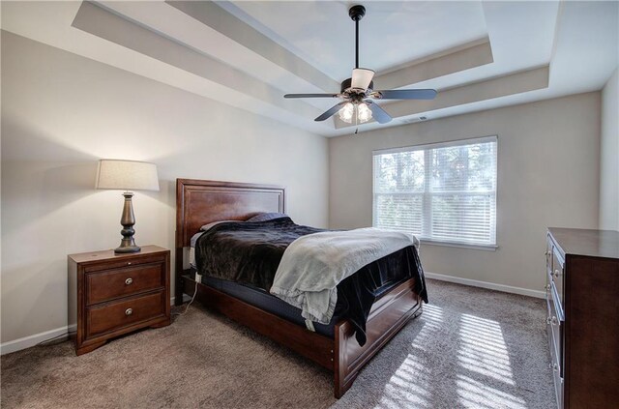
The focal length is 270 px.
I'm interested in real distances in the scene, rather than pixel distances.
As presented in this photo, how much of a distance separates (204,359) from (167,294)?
0.82 meters

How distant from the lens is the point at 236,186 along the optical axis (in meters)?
3.72

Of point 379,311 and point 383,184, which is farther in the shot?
point 383,184

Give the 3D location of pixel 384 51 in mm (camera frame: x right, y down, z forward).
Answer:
(840, -1712, 3027)

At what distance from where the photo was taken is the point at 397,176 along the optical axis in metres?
4.58

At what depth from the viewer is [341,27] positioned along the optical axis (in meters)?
2.59

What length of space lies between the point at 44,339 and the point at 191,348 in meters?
1.28

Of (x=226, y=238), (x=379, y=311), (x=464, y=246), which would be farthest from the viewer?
(x=464, y=246)

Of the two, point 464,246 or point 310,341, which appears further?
point 464,246

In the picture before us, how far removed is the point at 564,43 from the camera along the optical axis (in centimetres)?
210

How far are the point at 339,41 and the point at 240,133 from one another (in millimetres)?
1803

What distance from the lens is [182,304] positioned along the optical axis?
3127 mm

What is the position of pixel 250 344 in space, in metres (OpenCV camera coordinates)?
(-0.50, 1.17, 2.26)

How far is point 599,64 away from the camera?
2.42 meters

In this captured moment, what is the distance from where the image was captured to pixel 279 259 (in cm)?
205

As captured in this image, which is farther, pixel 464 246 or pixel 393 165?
pixel 393 165

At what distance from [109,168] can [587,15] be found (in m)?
3.70

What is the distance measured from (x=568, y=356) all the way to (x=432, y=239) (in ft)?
9.89

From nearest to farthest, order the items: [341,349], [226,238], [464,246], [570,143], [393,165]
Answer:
[341,349] → [226,238] → [570,143] → [464,246] → [393,165]

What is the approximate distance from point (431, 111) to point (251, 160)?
2.66 meters

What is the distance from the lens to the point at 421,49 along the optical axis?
2.99m

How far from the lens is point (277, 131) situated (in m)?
4.38

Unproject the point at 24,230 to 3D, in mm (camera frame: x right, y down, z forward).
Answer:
(-2323, 213, 2203)
